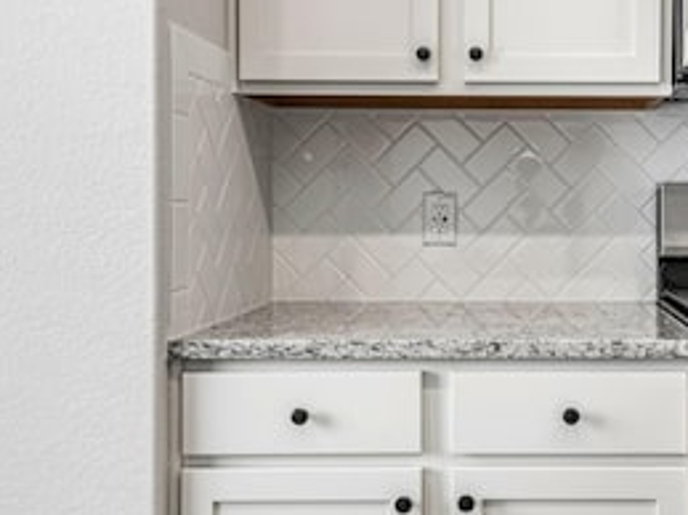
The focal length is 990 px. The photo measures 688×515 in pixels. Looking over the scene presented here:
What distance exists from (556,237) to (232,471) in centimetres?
94

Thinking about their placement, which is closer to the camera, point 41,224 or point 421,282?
point 41,224

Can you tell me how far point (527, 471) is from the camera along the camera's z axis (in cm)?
162

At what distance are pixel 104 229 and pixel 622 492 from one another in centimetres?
94

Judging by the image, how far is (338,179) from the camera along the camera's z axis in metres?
2.29

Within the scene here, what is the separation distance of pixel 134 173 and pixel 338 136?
2.42 feet

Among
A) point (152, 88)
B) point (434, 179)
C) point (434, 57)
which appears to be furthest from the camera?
point (434, 179)

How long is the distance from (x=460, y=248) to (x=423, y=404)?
0.66m

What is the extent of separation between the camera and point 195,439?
1701mm

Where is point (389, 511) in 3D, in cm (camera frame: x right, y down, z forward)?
(8, 42, 165)

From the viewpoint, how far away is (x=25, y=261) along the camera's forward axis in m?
1.66

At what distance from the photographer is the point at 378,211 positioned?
2279 millimetres

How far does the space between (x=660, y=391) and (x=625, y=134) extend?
786 mm

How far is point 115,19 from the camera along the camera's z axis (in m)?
1.62

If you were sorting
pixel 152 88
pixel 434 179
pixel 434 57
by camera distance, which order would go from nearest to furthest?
1. pixel 152 88
2. pixel 434 57
3. pixel 434 179

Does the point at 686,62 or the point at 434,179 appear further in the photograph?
the point at 434,179

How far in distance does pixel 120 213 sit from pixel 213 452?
1.38 feet

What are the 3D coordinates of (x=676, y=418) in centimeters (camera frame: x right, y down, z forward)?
(55, 27, 159)

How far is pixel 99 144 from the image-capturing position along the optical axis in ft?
5.37

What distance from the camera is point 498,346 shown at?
64.4 inches

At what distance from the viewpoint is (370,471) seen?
1.66 metres

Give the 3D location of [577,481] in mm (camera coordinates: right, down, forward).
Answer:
(387, 372, 1608)
